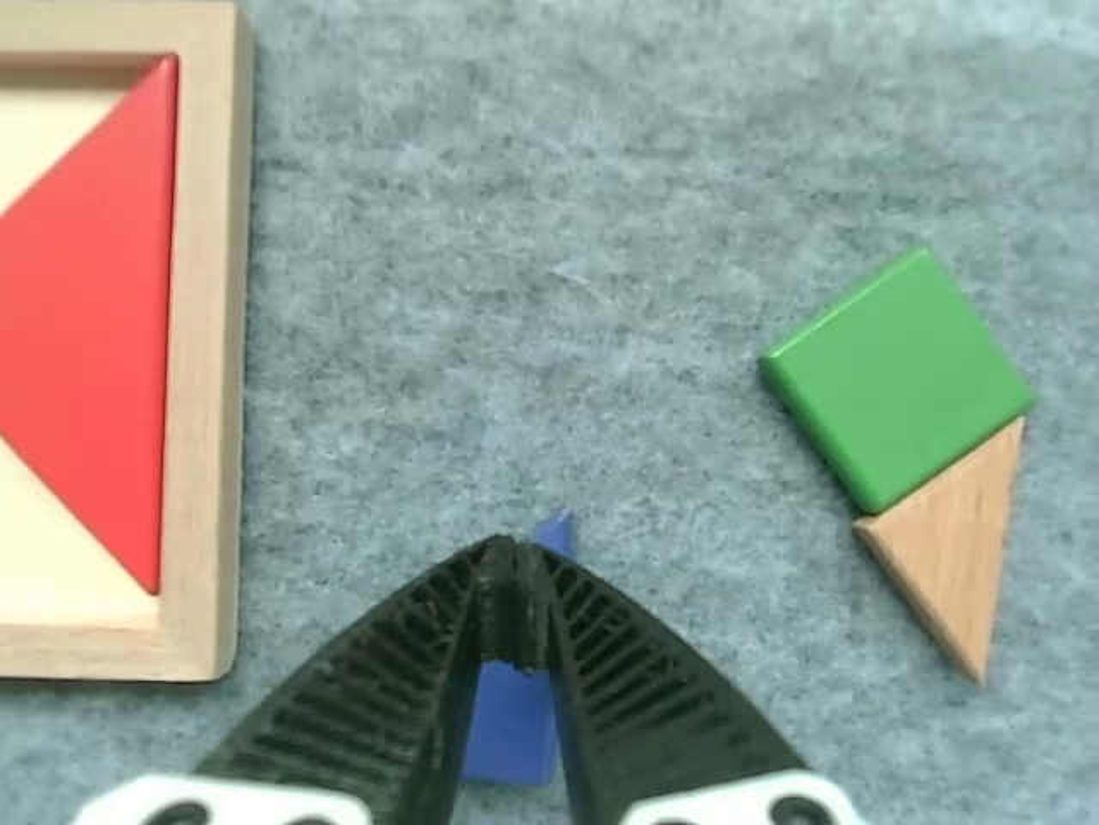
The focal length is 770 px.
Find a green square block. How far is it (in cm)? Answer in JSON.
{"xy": [898, 382], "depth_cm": 13.6}
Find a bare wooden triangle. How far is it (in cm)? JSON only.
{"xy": [936, 542], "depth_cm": 13.6}
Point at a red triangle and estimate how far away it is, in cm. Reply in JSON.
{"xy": [86, 239], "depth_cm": 13.5}
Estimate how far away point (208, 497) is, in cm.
13.4
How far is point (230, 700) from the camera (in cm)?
14.3
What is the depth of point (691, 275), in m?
0.145
